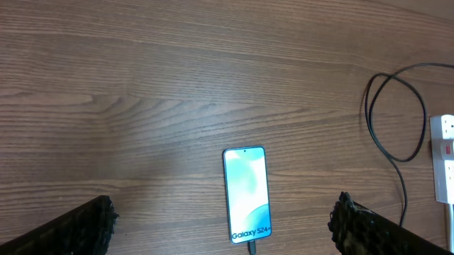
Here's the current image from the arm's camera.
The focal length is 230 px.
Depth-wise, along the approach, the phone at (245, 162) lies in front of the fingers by 26 cm.
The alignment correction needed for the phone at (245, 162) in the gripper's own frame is 3 cm right and 16 cm down.
